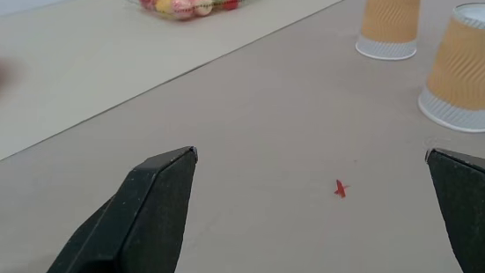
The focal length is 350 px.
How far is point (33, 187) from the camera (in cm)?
24.3
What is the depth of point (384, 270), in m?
0.186
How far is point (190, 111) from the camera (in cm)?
31.7
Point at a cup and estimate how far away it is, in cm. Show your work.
Position in the image: (390, 22)
Edges: (365, 11), (418, 16)
Span in the image = √((418 - 365)² + (16 - 11)²) = 53 px
Physical span ≈ 6.0 cm
Depth = focal length × physical span / span in the image = 350 × 6.0 / 53 = 39.6 cm
